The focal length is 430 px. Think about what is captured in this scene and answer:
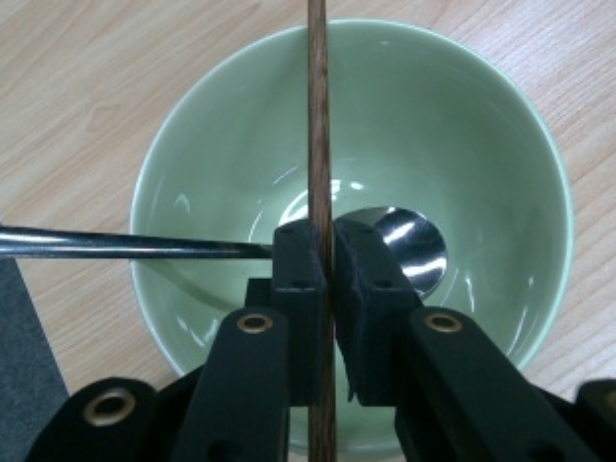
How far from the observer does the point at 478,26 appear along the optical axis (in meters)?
0.263

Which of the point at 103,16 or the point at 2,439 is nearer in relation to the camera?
the point at 103,16

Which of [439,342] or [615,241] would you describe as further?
[615,241]

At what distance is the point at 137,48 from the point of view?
0.282 metres

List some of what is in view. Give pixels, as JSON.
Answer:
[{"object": "metal spoon", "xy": [399, 247]}, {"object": "chopstick", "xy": [316, 113]}, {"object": "bowl", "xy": [494, 143]}]

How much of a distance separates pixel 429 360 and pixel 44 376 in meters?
1.188

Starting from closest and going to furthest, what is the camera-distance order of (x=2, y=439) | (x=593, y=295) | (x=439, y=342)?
(x=439, y=342), (x=593, y=295), (x=2, y=439)

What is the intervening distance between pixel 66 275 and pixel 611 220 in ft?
0.989

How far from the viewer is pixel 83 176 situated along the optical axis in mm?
254

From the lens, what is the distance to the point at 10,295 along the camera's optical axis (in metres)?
1.047

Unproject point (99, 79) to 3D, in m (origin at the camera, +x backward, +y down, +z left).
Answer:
(-0.274, -0.100, 0.138)

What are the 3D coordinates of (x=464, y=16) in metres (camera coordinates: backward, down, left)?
(-0.264, -0.129, -0.094)

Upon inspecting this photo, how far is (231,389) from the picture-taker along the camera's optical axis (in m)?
0.056

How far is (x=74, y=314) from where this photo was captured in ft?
0.771

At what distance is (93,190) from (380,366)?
0.228 metres

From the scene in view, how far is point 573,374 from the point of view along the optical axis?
0.677 feet

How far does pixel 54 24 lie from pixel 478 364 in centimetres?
34.4

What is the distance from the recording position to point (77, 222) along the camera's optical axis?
24.5 centimetres
